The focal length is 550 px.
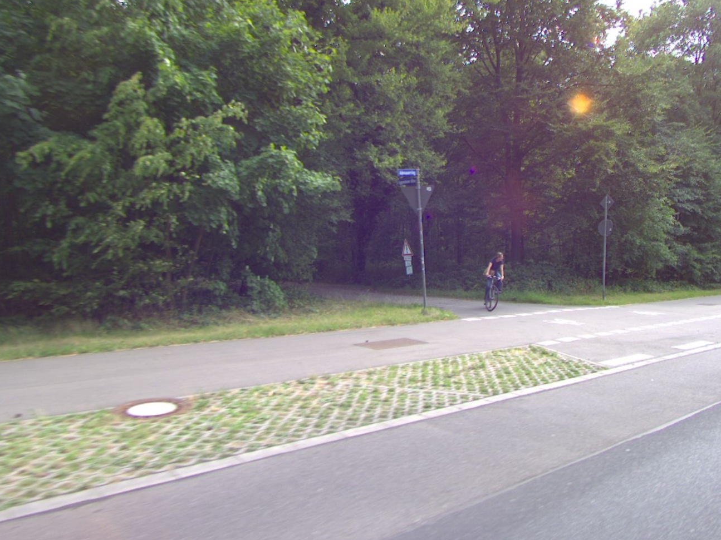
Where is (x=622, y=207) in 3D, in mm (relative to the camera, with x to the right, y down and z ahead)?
(11056, -2537, 22928)

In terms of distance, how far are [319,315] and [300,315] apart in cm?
86

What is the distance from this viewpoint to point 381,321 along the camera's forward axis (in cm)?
1206

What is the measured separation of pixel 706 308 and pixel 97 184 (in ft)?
55.4

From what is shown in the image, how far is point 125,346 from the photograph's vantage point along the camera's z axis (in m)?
8.75

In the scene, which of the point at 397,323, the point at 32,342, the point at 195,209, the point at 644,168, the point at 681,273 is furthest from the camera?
the point at 681,273

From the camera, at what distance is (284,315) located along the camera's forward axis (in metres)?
12.9

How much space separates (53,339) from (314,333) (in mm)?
4352

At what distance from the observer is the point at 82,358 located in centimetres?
794

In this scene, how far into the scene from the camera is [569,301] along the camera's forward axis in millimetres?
18610

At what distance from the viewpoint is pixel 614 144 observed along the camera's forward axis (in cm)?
1951

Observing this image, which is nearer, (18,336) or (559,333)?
(18,336)

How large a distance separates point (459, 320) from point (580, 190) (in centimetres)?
1471

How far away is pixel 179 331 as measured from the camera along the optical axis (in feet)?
34.0

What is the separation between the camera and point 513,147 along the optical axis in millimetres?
23989

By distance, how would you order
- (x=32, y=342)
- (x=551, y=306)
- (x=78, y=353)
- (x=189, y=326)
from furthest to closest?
(x=551, y=306) → (x=189, y=326) → (x=32, y=342) → (x=78, y=353)

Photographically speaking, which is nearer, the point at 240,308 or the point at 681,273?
the point at 240,308

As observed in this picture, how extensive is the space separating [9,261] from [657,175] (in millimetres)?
26518

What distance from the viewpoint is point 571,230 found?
25.8 meters

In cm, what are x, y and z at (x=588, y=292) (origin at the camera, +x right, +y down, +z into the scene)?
(899, 87, 2148)

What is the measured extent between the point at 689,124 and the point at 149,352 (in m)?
31.6

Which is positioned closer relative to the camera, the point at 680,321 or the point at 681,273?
the point at 680,321

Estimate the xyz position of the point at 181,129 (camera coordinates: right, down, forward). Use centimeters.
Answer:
(-351, -265, 1090)
